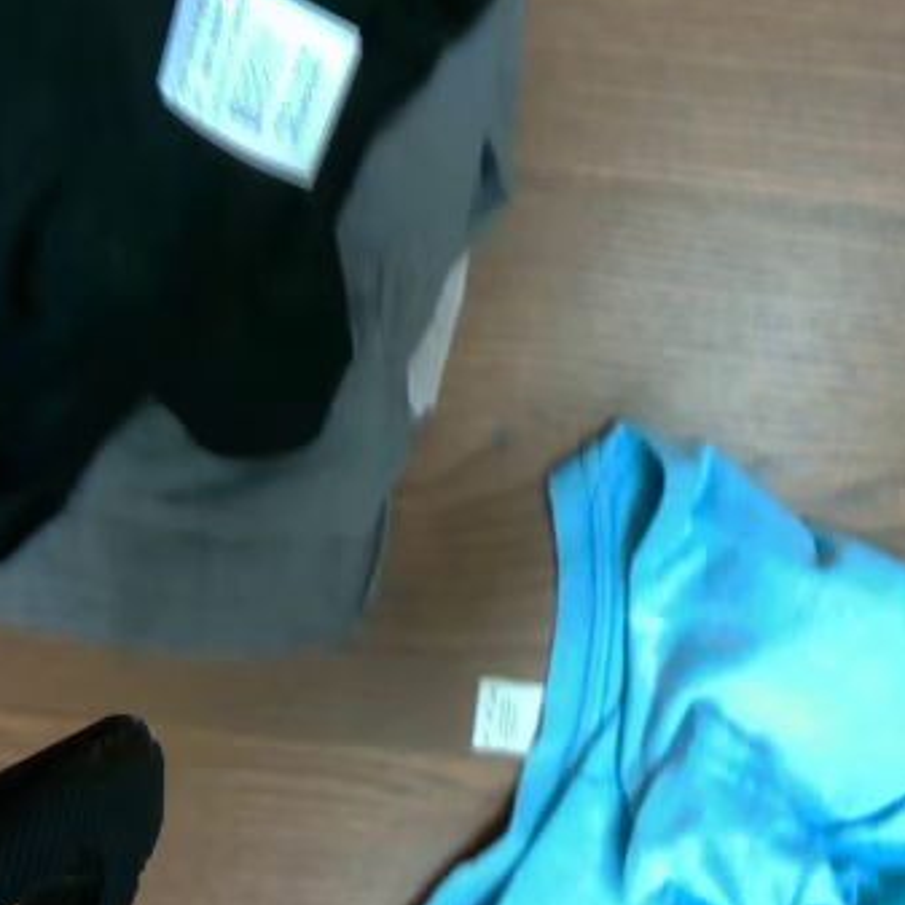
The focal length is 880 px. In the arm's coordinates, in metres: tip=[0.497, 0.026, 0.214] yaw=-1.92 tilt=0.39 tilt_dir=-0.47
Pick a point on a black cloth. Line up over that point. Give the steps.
Black cloth: pixel (14, 264)
Spot straight below the gripper: (546, 510)
Gap right in the picture ≈ -0.101 m
Gap up in the picture ≈ 0.064 m
Picture right, in the arm's axes = (cos(yaw), sin(yaw)) = (cos(-1.92), sin(-1.92)) = (-0.342, -0.940)
Picture up, in the arm's axes = (-sin(yaw), cos(yaw)) = (0.940, -0.342)
Move = gap right × picture right + gap up × picture up = -0.101 × (-0.342, -0.940) + 0.064 × (0.940, -0.342) = (0.095, 0.073) m
Goal = tip + move = (0.497, 0.026) + (0.095, 0.073) = (0.592, 0.099) m
Length of the move = √(0.095² + 0.073²) = 0.120 m
Already lined up (within 0.02 m)? 0.120 ≥ 0.02, so no
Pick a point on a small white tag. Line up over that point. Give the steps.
Small white tag: pixel (259, 65)
Spot straight below the gripper: (546, 510)
Gap right in the picture ≈ -0.049 m
Gap up in the picture ≈ 0.094 m
Picture right, in the arm's axes = (cos(yaw), sin(yaw)) = (cos(-1.92), sin(-1.92)) = (-0.342, -0.940)
Picture up, in the arm's axes = (-sin(yaw), cos(yaw)) = (0.940, -0.342)
Move = gap right × picture right + gap up × picture up = -0.049 × (-0.342, -0.940) + 0.094 × (0.940, -0.342) = (0.105, 0.014) m
Goal = tip + move = (0.497, 0.026) + (0.105, 0.014) = (0.602, 0.040) m
Length of the move = √(0.105² + 0.014²) = 0.106 m
Already lined up (within 0.02 m)? 0.106 ≥ 0.02, so no
